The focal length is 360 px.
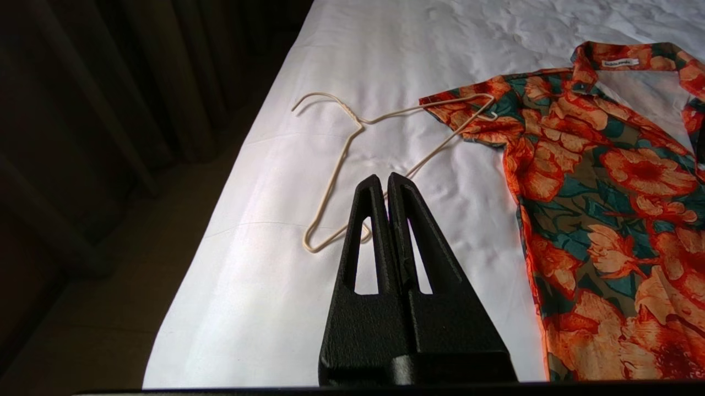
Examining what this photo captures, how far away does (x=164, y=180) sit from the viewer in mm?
1272

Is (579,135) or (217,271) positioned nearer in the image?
(217,271)

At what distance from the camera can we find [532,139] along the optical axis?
0.483 meters

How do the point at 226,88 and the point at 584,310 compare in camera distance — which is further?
the point at 226,88

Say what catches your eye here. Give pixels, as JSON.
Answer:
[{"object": "hanger", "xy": [338, 166]}]

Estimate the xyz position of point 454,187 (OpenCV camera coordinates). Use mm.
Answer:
(126, -18, 438)

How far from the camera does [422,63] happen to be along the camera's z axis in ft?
2.082

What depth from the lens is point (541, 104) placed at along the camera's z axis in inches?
22.03

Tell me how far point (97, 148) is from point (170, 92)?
12.22 inches

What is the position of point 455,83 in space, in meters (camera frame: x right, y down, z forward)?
(0.175, -0.200, 0.597)

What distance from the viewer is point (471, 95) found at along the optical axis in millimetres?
574

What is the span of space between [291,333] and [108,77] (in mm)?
936

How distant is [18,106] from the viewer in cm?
69.1

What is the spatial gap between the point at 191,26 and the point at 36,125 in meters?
0.610

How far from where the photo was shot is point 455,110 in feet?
1.785

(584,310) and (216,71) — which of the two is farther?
(216,71)

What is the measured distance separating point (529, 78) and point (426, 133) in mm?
245

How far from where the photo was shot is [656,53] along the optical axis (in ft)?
2.044
